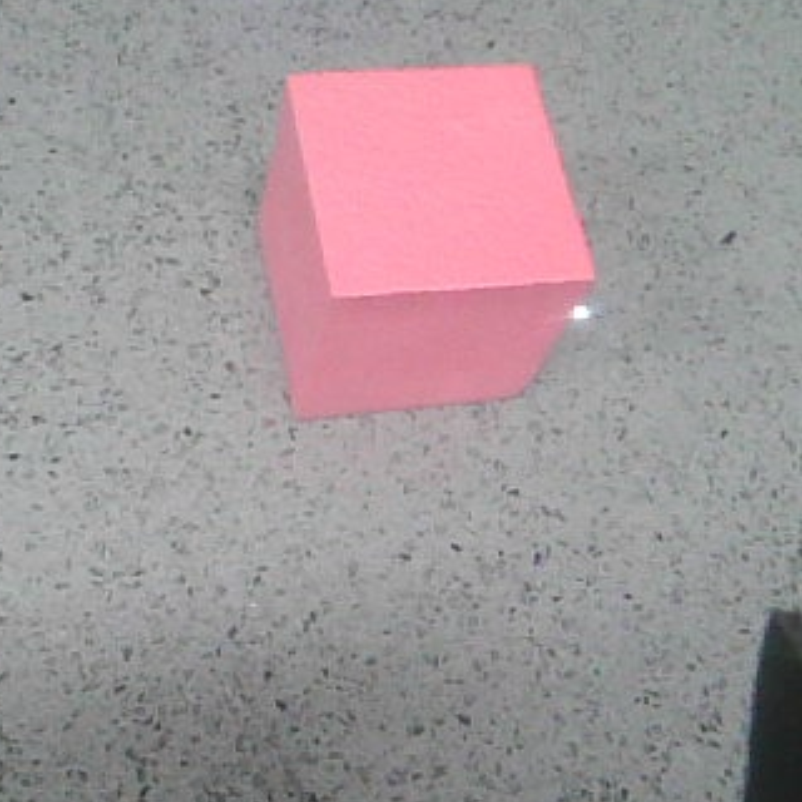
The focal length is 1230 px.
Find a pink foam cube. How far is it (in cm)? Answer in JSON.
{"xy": [427, 251], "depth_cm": 26.1}
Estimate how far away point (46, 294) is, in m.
0.307
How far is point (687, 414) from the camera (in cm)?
32.1
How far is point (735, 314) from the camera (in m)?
0.336
